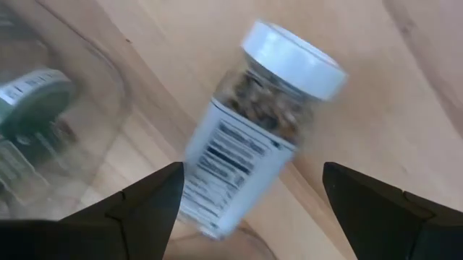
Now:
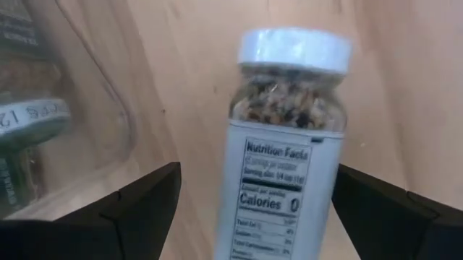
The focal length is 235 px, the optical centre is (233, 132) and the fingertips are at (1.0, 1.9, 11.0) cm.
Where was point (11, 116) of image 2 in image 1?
[15, 90]
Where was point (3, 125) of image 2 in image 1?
[13, 97]
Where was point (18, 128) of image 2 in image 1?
[26, 93]
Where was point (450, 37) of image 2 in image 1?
out of view
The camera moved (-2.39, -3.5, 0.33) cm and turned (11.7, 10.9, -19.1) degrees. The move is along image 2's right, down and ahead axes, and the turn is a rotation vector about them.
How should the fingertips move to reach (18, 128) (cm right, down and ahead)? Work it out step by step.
In image 1: (26, 93)
Lens distortion: small
With the camera's turn undone = (26, 93) rotated by (-11.7, -10.9, 19.1) degrees = (-34, 54)
Shift in y = 54 - 128 = -74 px
Pixels from centre = 54 - 132 = -78 px
Depth = (focal length * move down - pixels from centre * move ahead) / shift = (235 * (-3.5) - (-78) * 0.33) / (-74) = (-822.5 - (-25.74)) / (-74) = -796.76 / (-74) = 10.8 cm
Right of the camera = (x - centre x) * depth / focal length = (18 - 233) * 10.8 / 235 = -9.9 cm
Down from the camera = (y - centre y) * depth / focal length = (128 - 132) * 10.8 / 235 = -0.2 cm
Offset = (right, down, depth) - fingertips = (-9.9, -0.2, 10.8) - (1.0, 1.9, 11.0) = (-10.9, -2.1, -0.2) cm
Between the fingers? no
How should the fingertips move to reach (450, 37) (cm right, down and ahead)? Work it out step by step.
In image 1: out of view, so can't triangulate
Estimated depth ~ 10.7 cm
Right of the camera = (x - centre x) * depth / focal length = (450 - 233) * 10.7 / 235 = 9.9 cm
Down from the camera = (y - centre y) * depth / focal length = (37 - 132) * 10.7 / 235 = -4.3 cm
Offset = (right, down, depth) - fingertips = (9.9, -4.3, 10.7) - (1.0, 1.9, 11.0) = (8.9, -6.2, -0.3) cm
Between the fingers? no
